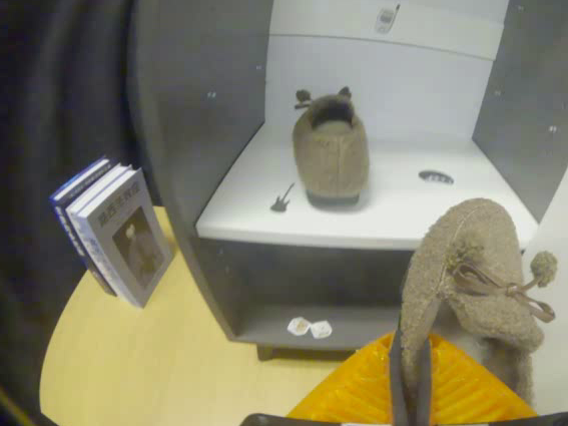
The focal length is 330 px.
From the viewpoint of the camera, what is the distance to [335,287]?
0.47m

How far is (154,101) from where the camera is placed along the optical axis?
0.673ft

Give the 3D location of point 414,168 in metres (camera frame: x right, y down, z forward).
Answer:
(0.149, -0.060, 0.357)

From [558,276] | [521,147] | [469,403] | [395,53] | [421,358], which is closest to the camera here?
[469,403]

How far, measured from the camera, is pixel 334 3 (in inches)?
14.78

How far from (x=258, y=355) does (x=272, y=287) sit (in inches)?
5.75

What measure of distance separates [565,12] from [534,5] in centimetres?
8.1

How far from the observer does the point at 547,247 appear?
23.6cm

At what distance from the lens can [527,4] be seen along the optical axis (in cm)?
25.5

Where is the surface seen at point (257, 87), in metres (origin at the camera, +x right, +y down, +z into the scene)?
(-0.050, -0.196, 0.435)

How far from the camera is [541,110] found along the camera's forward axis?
255mm

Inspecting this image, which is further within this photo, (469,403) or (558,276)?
(558,276)

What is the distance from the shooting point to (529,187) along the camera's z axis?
0.916 feet

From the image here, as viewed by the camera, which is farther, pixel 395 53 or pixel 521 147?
pixel 395 53

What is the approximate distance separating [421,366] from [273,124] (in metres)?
0.45

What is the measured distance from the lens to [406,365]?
108 millimetres

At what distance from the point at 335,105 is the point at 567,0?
0.30m

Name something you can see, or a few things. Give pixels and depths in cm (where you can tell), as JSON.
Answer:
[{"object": "wooden desk", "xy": [167, 379], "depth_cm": 47.0}, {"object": "shoe cabinet", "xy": [209, 57], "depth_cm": 26.3}, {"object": "white shelf", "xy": [389, 213], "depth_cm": 28.2}, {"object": "brown fleece shoe", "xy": [474, 279]}]
